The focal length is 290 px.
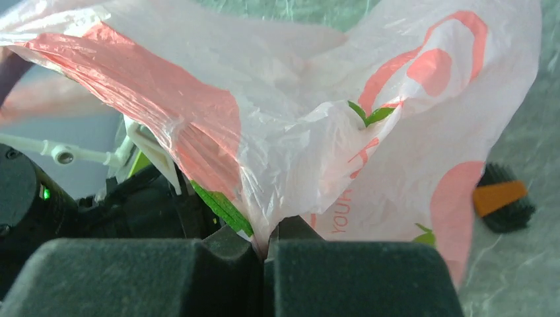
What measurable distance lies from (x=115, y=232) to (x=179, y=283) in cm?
18.7

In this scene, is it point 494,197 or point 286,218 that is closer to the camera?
point 286,218

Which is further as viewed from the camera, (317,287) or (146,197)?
(146,197)

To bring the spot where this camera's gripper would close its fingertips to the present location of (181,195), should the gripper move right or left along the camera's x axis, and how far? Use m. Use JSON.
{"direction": "left", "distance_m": 0.065}

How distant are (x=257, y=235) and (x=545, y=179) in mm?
347

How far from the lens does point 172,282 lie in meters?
0.030

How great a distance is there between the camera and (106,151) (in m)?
0.806

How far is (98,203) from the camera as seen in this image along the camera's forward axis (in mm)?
192

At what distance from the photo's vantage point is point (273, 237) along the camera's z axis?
0.085 metres

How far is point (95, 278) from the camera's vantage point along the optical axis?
3.0 centimetres

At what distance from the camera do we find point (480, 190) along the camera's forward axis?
0.314 m

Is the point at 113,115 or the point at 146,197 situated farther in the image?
the point at 113,115

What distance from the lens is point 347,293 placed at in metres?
0.029

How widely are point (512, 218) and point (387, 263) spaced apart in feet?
1.151

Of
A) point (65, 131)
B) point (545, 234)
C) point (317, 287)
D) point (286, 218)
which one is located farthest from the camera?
point (65, 131)

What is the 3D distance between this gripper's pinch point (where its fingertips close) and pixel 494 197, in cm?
28.0

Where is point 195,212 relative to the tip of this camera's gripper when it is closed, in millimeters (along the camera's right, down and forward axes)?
(-57, 20, 51)

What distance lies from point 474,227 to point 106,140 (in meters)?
0.884

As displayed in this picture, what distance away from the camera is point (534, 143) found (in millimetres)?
305

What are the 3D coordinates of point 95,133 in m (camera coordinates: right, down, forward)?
(-0.529, -0.066, 0.792)

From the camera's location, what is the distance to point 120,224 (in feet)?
0.618

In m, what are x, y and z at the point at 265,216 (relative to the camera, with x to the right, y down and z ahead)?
(-0.007, 0.021, 0.100)

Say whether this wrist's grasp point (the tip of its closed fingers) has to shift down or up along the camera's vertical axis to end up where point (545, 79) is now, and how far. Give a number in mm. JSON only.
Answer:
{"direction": "up", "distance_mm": 104}

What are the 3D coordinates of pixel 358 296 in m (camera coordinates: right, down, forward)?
(0.008, 0.014, 0.029)

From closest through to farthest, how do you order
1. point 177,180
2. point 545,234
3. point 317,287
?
1. point 317,287
2. point 177,180
3. point 545,234
